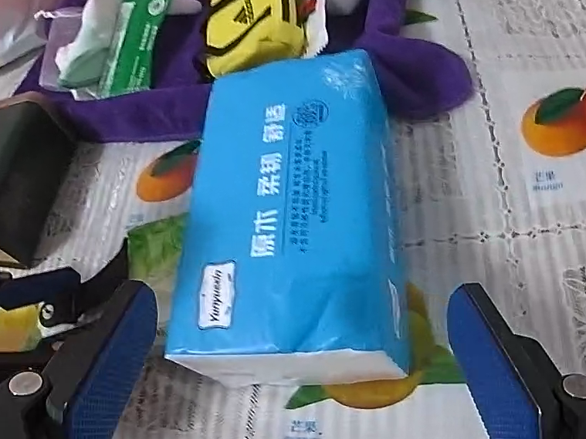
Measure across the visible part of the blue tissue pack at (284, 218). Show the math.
Real size ≈ 9.1 cm
Edges: (184, 223), (396, 214)
Apparent size = sqrt((396 - 184)^2 + (223 - 214)^2) = 212 px
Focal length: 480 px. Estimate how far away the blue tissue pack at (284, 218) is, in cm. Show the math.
Depth = focal length * real size / apparent size = 480 * 9.1 / 212 = 20.6 cm
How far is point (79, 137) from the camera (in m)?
0.353
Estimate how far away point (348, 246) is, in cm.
17.3
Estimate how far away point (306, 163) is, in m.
0.200
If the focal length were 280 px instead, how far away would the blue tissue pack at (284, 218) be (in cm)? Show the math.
Depth = focal length * real size / apparent size = 280 * 9.1 / 212 = 12.0 cm
